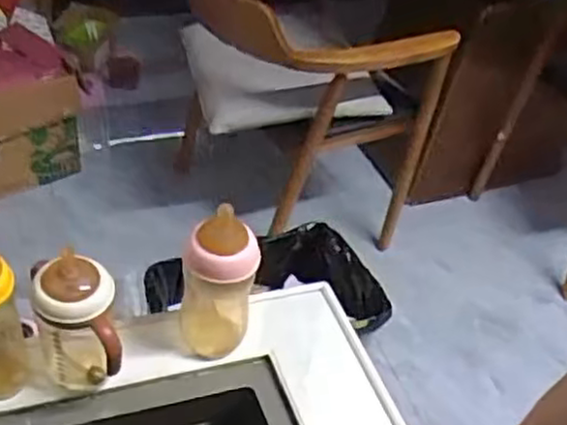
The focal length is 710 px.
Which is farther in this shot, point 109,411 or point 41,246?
point 41,246

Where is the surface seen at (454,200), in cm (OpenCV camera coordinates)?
(47.7, -2.7, 209.5)

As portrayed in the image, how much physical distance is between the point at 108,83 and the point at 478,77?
111.2cm

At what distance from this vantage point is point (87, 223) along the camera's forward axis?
6.253 ft

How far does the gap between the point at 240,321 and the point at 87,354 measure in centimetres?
15.7

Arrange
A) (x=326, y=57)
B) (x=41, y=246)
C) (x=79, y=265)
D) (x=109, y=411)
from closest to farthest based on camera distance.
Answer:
1. (x=79, y=265)
2. (x=109, y=411)
3. (x=326, y=57)
4. (x=41, y=246)

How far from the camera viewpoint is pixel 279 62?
1530mm

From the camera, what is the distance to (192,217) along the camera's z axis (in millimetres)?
1991

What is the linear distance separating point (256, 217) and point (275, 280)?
0.985 metres

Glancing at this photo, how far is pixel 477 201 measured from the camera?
2.114m

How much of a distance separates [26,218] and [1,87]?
33.9 centimetres

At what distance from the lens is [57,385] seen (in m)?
0.635

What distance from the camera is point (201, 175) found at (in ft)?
7.189

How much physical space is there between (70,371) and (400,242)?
1.350 m

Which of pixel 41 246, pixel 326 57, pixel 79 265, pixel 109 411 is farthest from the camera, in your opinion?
pixel 41 246

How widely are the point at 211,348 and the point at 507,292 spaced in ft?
4.574

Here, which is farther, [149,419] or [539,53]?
[539,53]

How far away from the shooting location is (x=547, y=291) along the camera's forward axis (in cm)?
193.1

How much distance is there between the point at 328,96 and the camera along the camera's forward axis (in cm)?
155.2

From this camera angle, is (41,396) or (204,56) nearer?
(41,396)

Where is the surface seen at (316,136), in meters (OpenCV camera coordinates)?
(0.068, -0.164, 1.618)

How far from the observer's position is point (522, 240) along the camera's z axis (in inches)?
79.35

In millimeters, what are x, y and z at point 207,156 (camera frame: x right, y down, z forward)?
(-235, -166, 2165)
